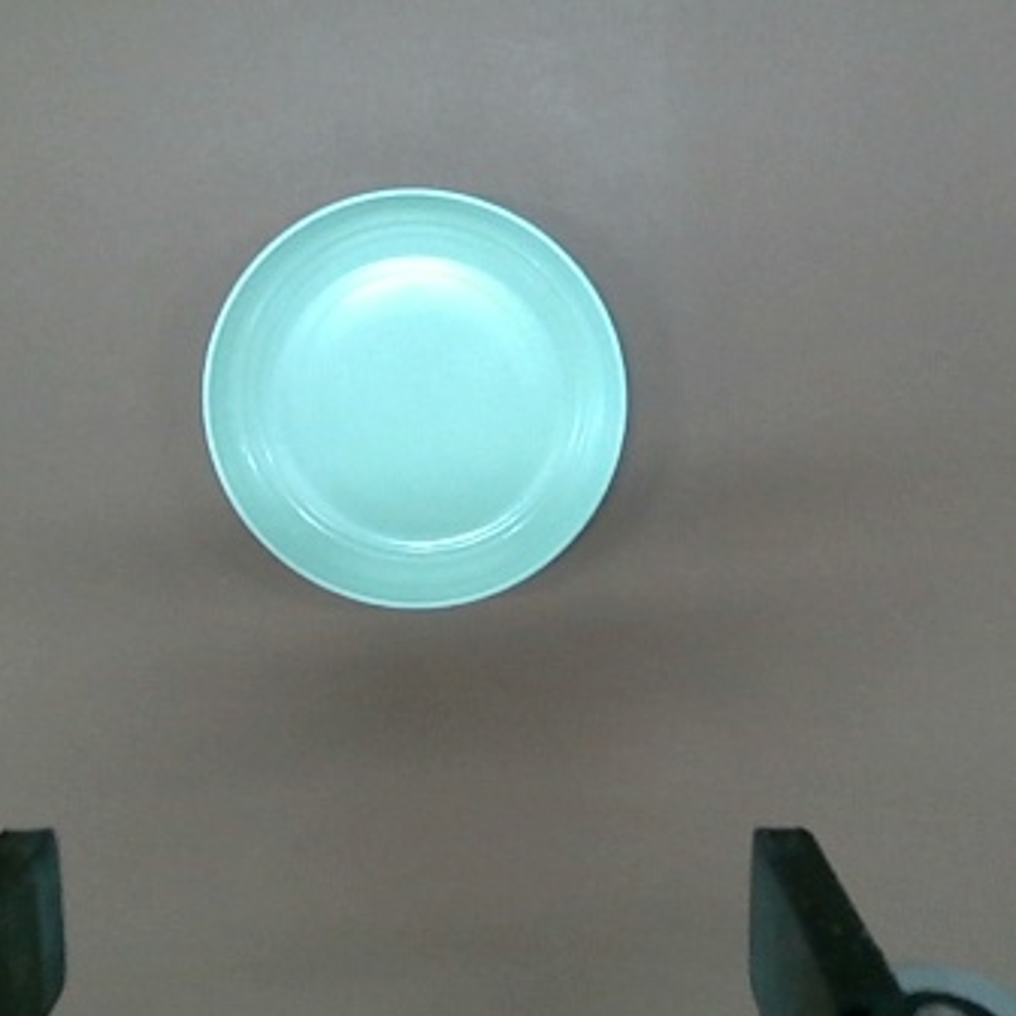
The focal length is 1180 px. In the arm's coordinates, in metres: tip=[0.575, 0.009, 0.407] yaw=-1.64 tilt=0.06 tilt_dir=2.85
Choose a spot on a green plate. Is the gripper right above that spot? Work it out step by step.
Green plate: pixel (418, 391)
Going straight down, the gripper lands at: (475, 414)
Error right in the picture ≈ -0.027 m
Error up in the picture ≈ 0.011 m
Picture right, in the arm's axes = (cos(yaw), sin(yaw)) = (cos(-1.64), sin(-1.64)) = (-0.069, -0.998)
Picture up, in the arm's axes = (-sin(yaw), cos(yaw)) = (0.998, -0.069)
Move = error right × picture right + error up × picture up = -0.027 × (-0.069, -0.998) + 0.011 × (0.998, -0.069) = (0.013, 0.026) m
Target = tip + move = (0.575, 0.009) + (0.013, 0.026) = (0.588, 0.035) m
Distance to move = √(0.013² + 0.026²) = 0.029 m
Lined up (within 0.02 m)? 0.029 ≥ 0.02, so no
